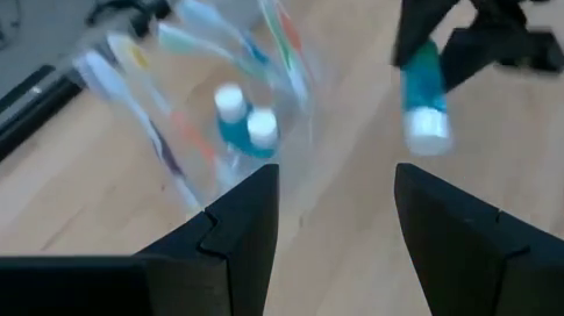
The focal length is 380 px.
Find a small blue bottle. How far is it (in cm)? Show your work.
Pixel: (418, 81)
Opposite edges: (402, 102), (444, 96)
Size in the image = sqrt((444 - 402)^2 + (102 - 96)^2) = 42 px
True size ≈ 2.7 cm
Distance from the camera = focal length * true size / size in the image = 380 * 2.7 / 42 = 24.4 cm
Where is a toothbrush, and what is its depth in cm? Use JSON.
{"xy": [105, 81], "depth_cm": 22.6}
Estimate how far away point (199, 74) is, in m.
0.439
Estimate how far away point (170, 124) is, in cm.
26.8
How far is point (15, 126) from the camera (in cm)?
38.7
